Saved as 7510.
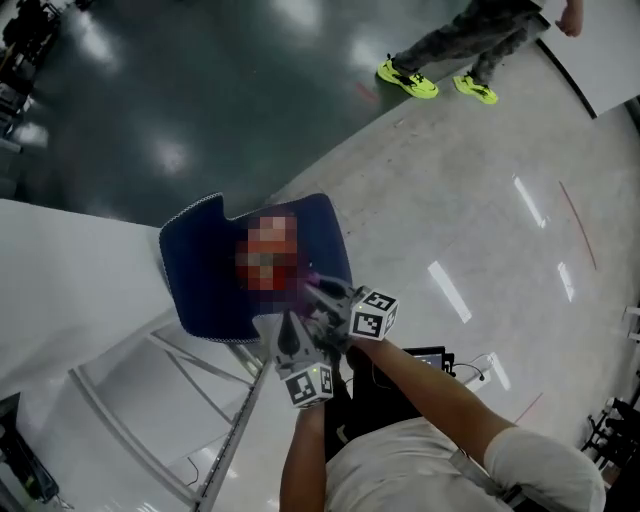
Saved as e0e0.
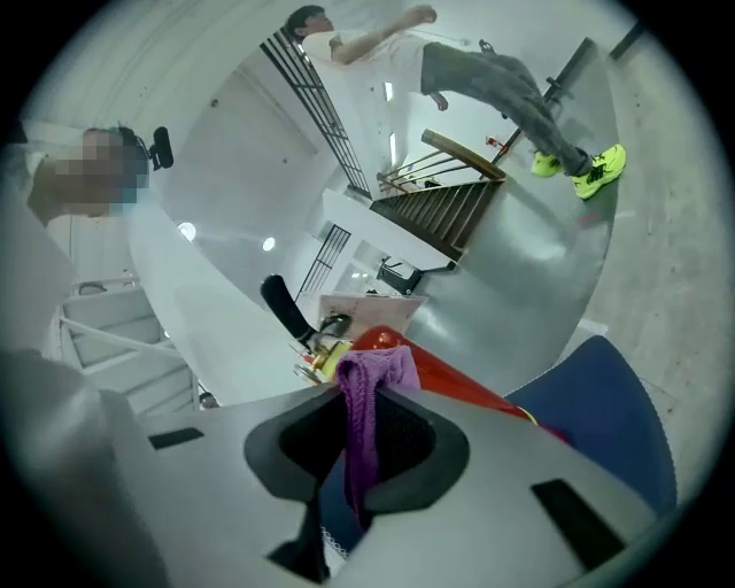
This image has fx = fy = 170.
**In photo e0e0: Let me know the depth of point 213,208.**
Around 3.27 m

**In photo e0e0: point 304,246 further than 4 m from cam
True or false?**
True

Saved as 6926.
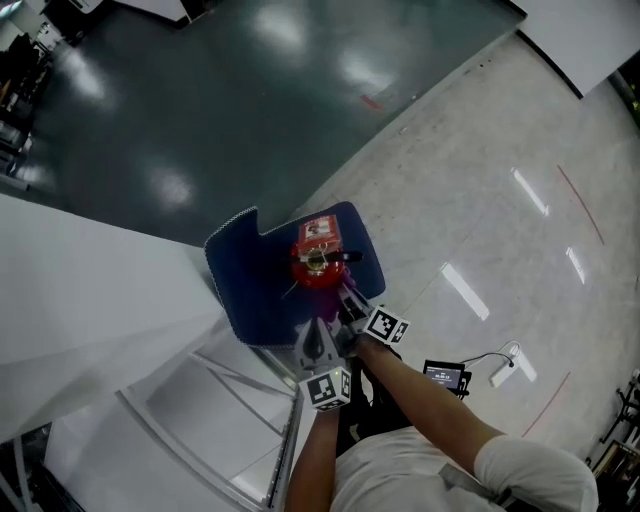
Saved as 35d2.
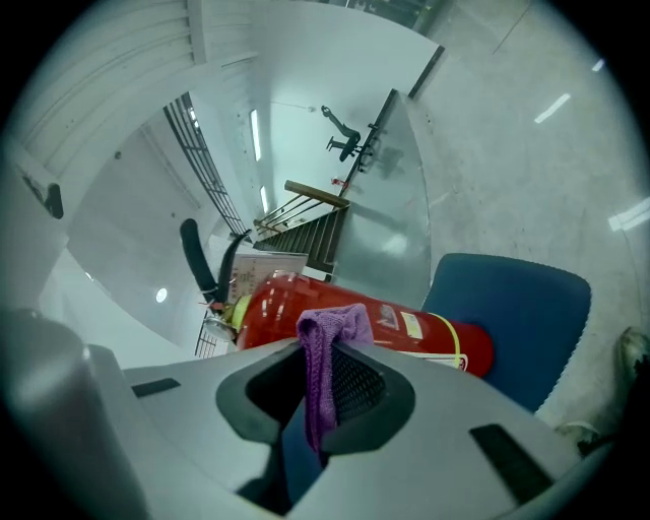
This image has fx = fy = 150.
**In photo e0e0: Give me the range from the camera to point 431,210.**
Around 2.67 m

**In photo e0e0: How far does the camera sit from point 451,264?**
Around 1.91 m

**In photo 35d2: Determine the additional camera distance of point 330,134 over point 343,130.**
Around 0.43 m

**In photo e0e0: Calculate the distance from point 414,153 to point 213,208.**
Around 5.18 m

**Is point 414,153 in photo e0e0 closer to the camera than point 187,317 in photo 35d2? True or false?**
True

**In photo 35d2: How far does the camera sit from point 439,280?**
Around 0.34 m

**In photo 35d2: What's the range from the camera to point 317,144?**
Around 2.69 m

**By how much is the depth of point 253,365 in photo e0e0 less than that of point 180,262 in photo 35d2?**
3.94 m

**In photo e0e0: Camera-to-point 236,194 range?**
Around 3.58 m

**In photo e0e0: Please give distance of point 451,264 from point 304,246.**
Around 5.49 m

